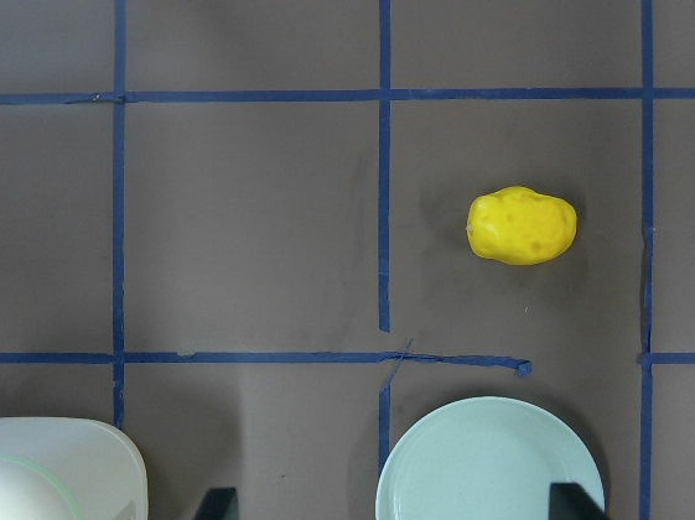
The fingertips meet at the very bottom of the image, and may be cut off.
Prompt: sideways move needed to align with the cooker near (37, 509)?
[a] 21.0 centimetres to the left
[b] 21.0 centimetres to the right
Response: [a]

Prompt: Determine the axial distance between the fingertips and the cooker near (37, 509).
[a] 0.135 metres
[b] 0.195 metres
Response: [b]

